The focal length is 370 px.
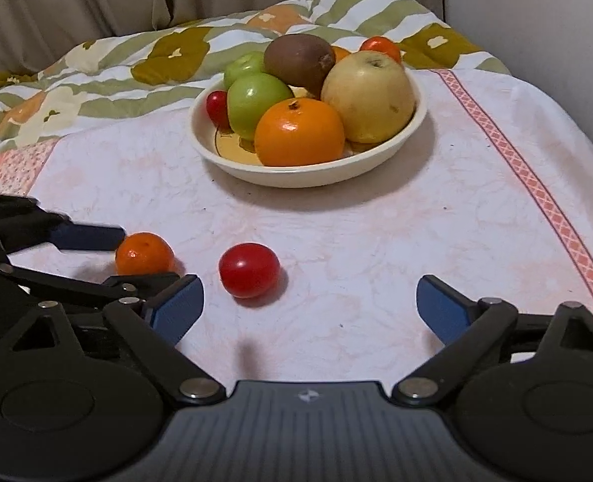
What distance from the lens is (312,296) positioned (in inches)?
8.16

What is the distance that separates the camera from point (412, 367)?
0.564ft

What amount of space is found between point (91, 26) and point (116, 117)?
701 millimetres

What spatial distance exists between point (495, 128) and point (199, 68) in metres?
0.75

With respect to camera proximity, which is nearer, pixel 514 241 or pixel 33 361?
pixel 33 361

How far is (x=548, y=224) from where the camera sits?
210mm

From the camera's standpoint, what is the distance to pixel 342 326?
0.19 meters

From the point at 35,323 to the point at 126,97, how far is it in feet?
2.99

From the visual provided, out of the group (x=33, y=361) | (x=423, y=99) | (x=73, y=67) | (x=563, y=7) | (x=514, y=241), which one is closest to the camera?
(x=33, y=361)

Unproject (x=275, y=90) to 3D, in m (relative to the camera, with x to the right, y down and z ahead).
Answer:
(-0.017, -0.115, 0.268)

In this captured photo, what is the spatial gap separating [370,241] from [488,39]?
112.2cm

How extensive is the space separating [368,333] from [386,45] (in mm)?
236

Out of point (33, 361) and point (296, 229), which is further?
point (296, 229)

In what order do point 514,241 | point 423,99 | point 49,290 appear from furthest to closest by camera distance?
point 423,99 → point 514,241 → point 49,290

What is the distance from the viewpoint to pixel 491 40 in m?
0.94

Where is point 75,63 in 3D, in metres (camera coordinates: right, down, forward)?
(-0.830, -0.625, 1.088)

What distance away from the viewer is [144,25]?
1.07m

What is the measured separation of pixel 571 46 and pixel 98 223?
964 mm

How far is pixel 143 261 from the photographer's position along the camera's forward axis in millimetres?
204

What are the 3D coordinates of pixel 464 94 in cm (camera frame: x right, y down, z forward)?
(16.5, -13.9, 31.8)

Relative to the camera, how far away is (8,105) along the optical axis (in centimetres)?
94.5

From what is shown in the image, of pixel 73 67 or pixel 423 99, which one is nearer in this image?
pixel 423 99

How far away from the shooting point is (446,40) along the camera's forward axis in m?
0.72
